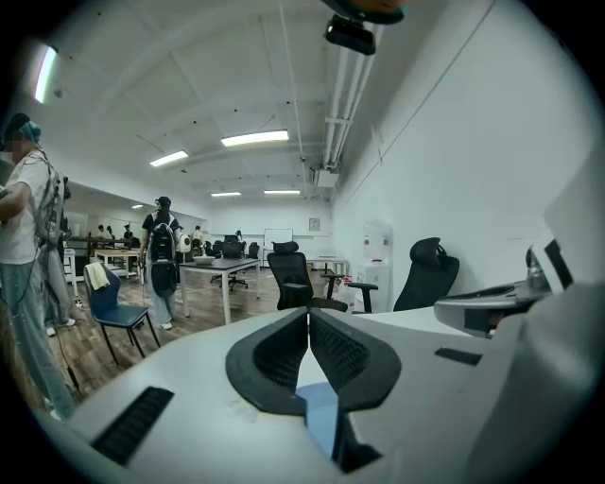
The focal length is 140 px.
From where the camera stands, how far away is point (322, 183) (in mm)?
3813

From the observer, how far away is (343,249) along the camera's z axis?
356.4cm

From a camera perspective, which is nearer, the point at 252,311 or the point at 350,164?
the point at 252,311

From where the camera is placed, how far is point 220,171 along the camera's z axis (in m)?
3.96

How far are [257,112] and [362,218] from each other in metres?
2.85

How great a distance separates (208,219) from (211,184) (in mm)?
1398

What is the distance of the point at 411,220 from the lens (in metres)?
1.07

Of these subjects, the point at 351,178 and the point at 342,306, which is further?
the point at 351,178

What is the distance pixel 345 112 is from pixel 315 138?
1616 mm

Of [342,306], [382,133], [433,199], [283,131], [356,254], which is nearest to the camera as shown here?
[433,199]

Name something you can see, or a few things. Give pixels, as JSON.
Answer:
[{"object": "blue plate", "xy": [319, 413]}]

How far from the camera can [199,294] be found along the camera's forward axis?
7.690ft

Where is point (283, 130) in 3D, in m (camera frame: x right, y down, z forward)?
(-0.356, -1.713, 1.889)

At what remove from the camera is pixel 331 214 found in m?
5.09

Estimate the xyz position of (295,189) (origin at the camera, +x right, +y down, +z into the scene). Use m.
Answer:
(-0.371, -1.794, 4.818)

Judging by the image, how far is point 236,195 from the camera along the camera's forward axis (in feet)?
16.28

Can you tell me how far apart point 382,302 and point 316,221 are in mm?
4004

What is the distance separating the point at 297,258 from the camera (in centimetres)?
167.1
